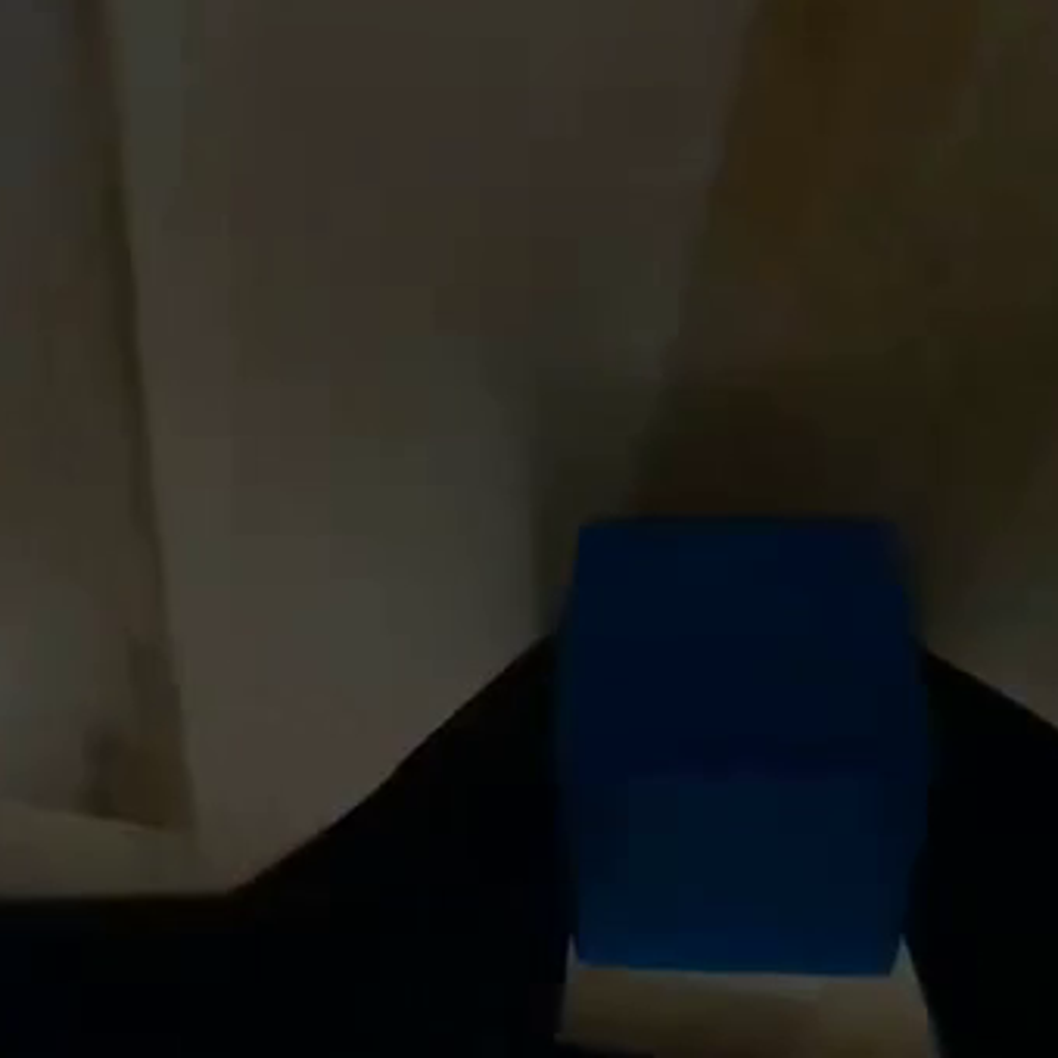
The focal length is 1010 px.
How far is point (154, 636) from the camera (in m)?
0.110
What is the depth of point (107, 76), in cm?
7.3
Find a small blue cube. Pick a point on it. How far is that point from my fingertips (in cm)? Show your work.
Where the fingertips would meet: pixel (729, 683), depth ~ 11.0 cm
Small blue cube: pixel (739, 732), depth ~ 7.9 cm
Forward = object depth - fingertip depth = 7.9 - 11.0 = -3.1 cm
Right of the fingertips ~ -0.2 cm
Down from the fingertips ~ -0.1 cm
Total distance = sqrt(forward**2 + right**2 + down**2) = sqrt((-3.1)**2 + (-0.2)**2 + (-0.1)**2) = 3.1 cm
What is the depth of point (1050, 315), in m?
0.079
